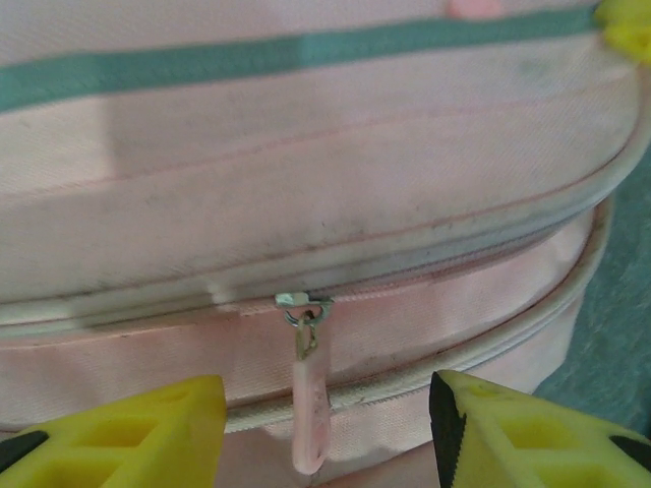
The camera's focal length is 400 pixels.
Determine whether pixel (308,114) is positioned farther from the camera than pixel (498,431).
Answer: yes
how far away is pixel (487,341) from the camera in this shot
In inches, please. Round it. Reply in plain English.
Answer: Depth: 5 inches.
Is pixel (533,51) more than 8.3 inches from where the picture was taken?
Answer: no
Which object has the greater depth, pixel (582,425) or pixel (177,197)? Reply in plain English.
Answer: Probably pixel (177,197).
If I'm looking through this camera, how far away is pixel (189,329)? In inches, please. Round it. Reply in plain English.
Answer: I'd say 4 inches.
